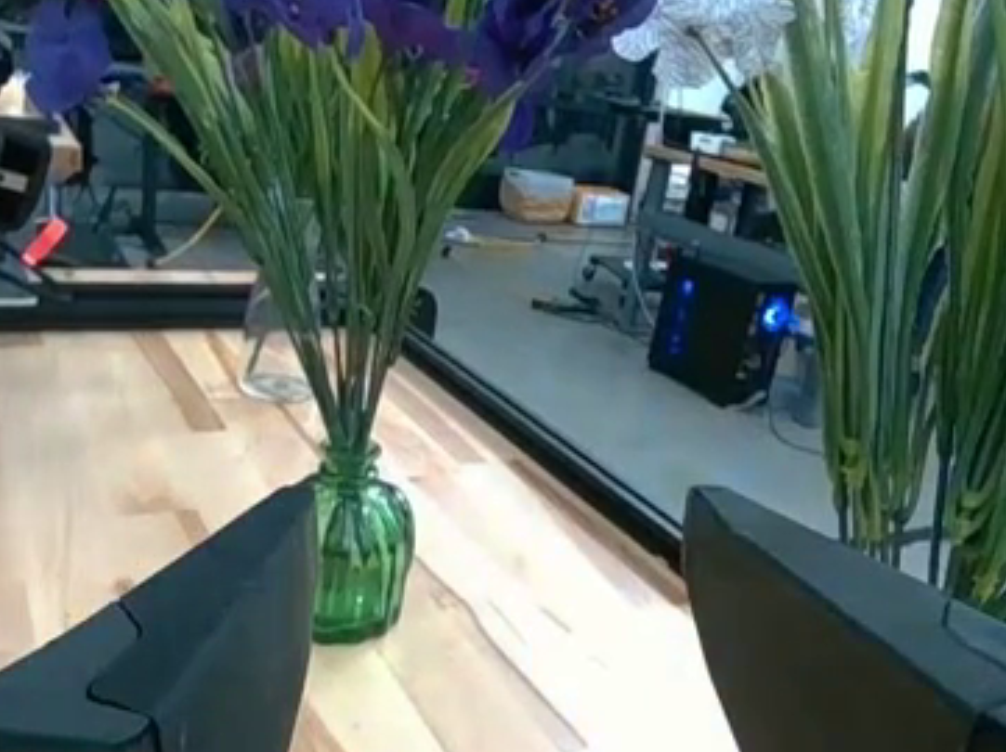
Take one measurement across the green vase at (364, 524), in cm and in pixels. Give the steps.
Real span ~ 8.2 cm
Edge pixels: (362, 640), (366, 447)
Span in pixels = sqrt((366 - 362)**2 + (640 - 447)**2) = 193 px
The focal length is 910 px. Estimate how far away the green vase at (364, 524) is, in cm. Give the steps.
Depth = focal length * real span / span in pixels = 910 * 8.2 / 193 = 38.7 cm
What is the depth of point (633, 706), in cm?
38.4
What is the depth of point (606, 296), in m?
4.457
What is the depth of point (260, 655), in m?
0.079
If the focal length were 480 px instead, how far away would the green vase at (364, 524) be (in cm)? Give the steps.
Depth = focal length * real span / span in pixels = 480 * 8.2 / 193 = 20.4 cm
